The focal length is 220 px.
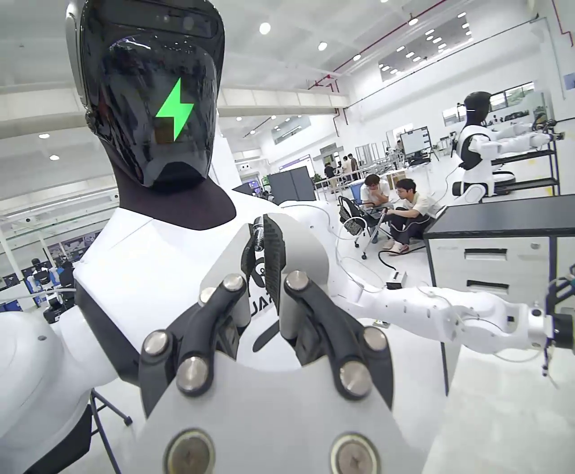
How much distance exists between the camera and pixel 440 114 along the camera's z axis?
4493 millimetres

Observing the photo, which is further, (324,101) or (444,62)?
(324,101)

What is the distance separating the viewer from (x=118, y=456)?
1.207 m

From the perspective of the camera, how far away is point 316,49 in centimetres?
478.5

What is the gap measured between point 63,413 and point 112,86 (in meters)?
0.324

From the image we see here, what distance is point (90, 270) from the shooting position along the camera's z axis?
0.726 feet

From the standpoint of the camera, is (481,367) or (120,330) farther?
(481,367)

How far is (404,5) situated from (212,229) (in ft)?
21.163

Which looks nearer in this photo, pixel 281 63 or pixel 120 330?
pixel 120 330

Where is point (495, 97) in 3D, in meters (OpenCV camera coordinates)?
(4.086, -2.475, 3.521)

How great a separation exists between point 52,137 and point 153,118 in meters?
5.737

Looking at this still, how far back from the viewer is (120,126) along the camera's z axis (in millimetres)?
219

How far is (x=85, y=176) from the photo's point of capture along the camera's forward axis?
474.3cm

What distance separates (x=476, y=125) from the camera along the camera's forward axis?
127.2 centimetres

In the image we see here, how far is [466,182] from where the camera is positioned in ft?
4.680

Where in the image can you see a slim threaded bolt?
(257, 238)

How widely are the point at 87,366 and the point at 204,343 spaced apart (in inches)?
9.75

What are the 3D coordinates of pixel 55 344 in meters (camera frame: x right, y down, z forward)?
(-0.215, 0.111, 0.197)
